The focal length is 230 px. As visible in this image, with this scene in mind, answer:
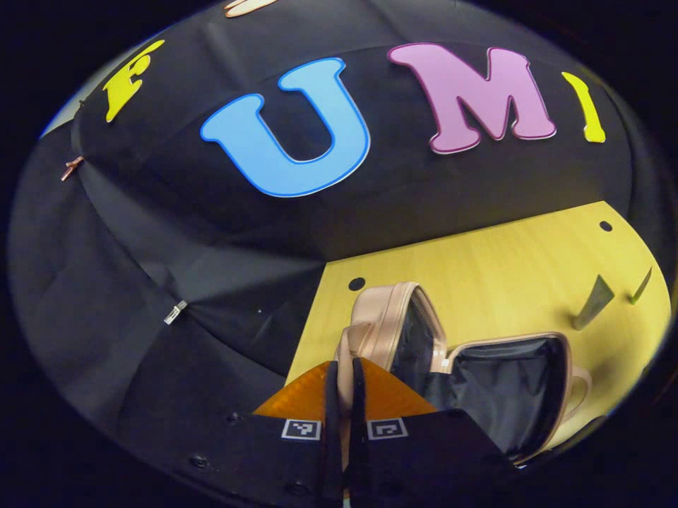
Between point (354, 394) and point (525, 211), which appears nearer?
point (354, 394)

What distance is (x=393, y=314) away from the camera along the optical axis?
0.178 m

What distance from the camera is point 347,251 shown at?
703 mm

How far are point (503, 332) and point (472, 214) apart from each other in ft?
1.158

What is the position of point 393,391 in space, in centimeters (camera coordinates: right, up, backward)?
(2.7, -7.8, -9.1)

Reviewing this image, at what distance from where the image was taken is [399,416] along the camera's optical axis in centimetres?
6.8

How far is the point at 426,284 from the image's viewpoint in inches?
21.37

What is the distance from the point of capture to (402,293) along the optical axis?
0.620 ft

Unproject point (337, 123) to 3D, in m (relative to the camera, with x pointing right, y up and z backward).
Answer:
(-0.004, 0.287, -0.368)

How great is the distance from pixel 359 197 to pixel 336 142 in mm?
164

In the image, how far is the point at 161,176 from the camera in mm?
457

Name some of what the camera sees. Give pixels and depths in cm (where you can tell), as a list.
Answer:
- suitcase handle (350, 338)
- small pink suitcase (380, 322): 17.8 cm
- yellow table (494, 260): 49.1 cm

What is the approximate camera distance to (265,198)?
0.529 meters

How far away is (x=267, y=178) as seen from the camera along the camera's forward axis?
0.474 meters

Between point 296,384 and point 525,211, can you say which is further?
point 525,211

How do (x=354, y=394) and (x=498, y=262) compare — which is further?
(x=498, y=262)

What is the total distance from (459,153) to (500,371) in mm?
499

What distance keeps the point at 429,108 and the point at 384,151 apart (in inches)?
5.70
